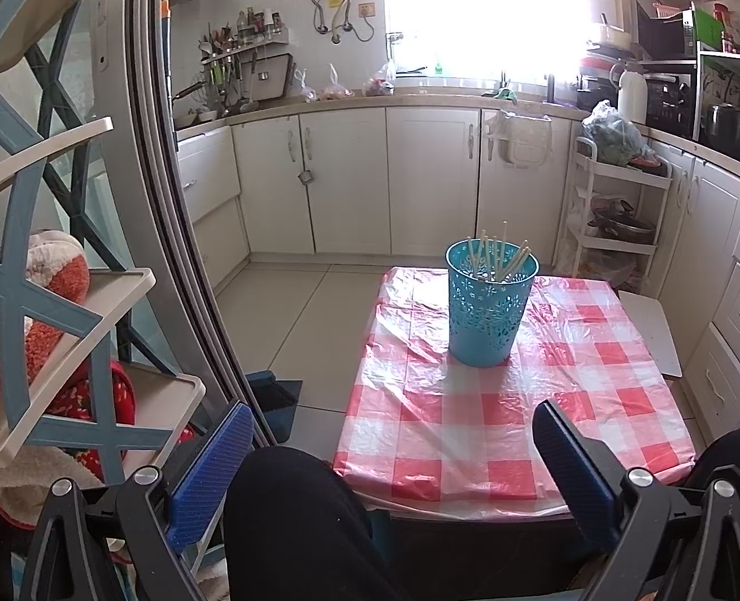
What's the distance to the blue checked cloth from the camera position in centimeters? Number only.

not in the image

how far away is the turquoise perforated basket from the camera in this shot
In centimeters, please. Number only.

43.5

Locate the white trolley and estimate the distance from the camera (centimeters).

x=612, y=244, 104.3 centimeters

